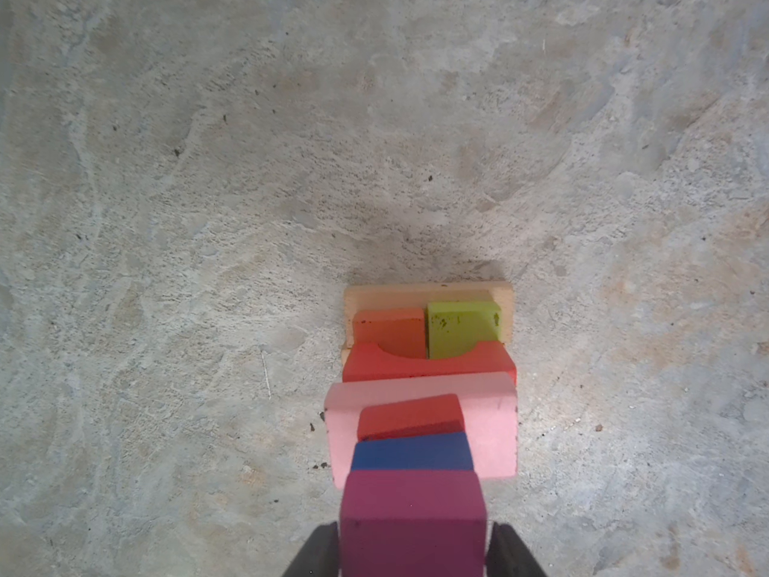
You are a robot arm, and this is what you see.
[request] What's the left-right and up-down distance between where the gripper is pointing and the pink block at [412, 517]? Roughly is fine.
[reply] Left by 0 centimetres; up by 2 centimetres.
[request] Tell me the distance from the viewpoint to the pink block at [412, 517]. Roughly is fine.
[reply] 8 centimetres.
